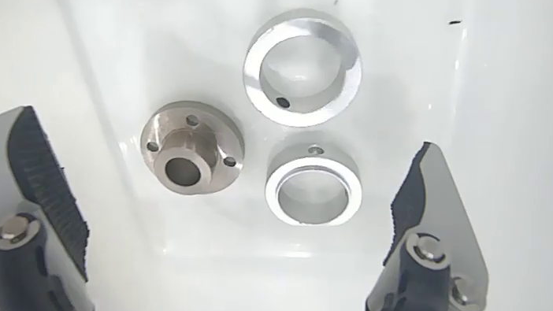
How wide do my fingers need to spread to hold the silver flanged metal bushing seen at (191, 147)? roughly 56 millimetres
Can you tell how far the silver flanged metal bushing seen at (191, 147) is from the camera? About 182 millimetres from the camera.
